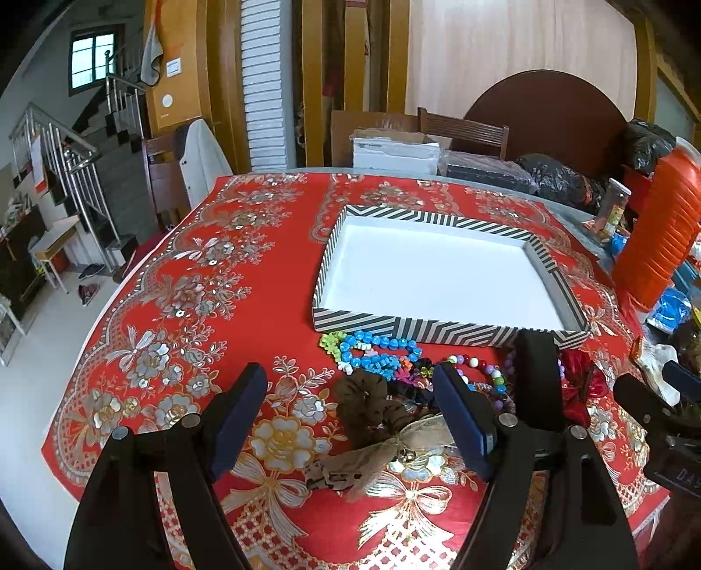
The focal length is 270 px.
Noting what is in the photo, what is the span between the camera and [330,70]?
93.1 centimetres

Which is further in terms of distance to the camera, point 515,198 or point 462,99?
point 462,99

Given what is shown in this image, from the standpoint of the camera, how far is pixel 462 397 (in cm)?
8.3

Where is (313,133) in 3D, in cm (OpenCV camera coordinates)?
(-16.4, -69.7, 101.1)

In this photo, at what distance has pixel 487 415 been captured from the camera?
72 mm

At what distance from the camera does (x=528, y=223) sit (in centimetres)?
48.8

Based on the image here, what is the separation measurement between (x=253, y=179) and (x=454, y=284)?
53.0 centimetres

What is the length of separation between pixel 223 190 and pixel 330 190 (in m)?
0.27

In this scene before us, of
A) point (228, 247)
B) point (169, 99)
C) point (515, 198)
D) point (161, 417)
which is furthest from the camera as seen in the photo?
point (169, 99)

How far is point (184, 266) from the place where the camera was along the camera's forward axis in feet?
1.17

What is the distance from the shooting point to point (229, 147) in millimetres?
1011

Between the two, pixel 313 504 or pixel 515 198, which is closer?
pixel 313 504

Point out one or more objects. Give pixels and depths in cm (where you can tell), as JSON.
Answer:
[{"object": "brown scrunchie", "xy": [364, 397], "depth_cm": 19.0}, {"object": "shallow striped tray", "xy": [438, 327], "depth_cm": 24.1}, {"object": "black velvet stand", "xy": [537, 386], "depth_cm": 19.0}, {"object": "orange thermos", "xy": [657, 228]}, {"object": "blue bead bracelet", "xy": [373, 351]}, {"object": "beige ribbon bow", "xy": [377, 456], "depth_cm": 16.0}]

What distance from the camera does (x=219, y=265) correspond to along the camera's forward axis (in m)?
0.36

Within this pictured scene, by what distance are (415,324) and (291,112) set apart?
48.35 inches

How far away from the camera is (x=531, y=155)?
2.400 feet

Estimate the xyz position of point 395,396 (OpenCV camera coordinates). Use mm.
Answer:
(37, 84, 210)

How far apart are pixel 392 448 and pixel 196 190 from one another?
47.53 inches
